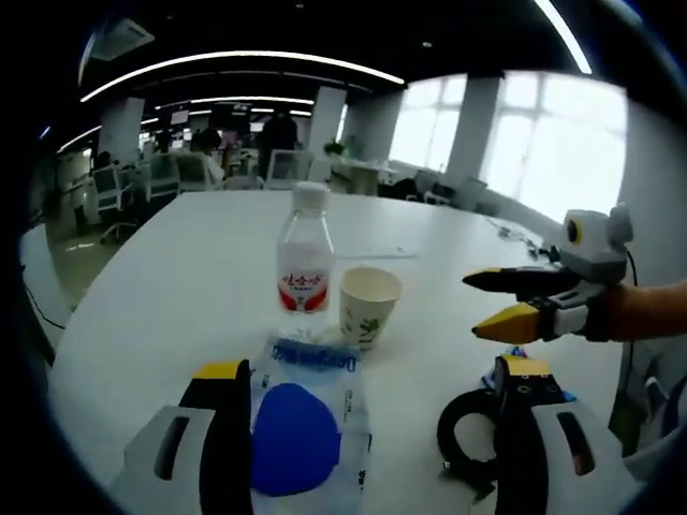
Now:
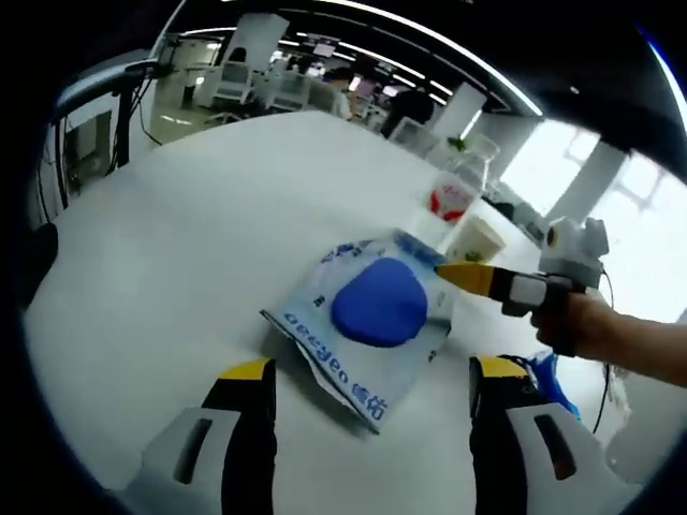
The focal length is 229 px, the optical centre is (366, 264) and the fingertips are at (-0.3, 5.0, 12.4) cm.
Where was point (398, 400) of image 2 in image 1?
out of view
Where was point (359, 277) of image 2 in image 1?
[257, 426]
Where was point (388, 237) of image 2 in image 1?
[264, 355]
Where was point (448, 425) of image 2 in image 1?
out of view
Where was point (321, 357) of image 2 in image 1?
out of view
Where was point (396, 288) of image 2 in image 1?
[298, 416]
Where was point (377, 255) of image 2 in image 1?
[263, 389]
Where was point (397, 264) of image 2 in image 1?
[288, 387]
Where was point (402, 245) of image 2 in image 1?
[283, 357]
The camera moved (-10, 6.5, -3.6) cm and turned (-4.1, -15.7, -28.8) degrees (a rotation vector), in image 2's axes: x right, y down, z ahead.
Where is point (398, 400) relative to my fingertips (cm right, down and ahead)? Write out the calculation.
In image 1: out of view, so can't triangulate
Estimated depth: about 14.4 cm
Right of the camera: about 2.4 cm
Down from the camera: about 9.9 cm
Offset = (right, down, depth) - fingertips = (2.4, 9.9, 14.4) - (-0.3, 5.0, 12.4) = (2.7, 4.9, 2.0) cm
Between the fingers? no
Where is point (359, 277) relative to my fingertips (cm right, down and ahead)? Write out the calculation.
In image 1: (257, 426)
Lens distortion: too large to triangulate
Estimated depth: about 20.3 cm
Right of the camera = (x - centre x) * depth / focal length = (359 - 366) * 20.3 / 229 = -0.6 cm
Down from the camera = (y - centre y) * depth / focal length = (277 - 264) * 20.3 / 229 = 1.2 cm
Offset = (right, down, depth) - fingertips = (-0.6, 1.2, 20.3) - (-0.3, 5.0, 12.4) = (-0.3, -3.8, 7.9) cm
Between the fingers? no
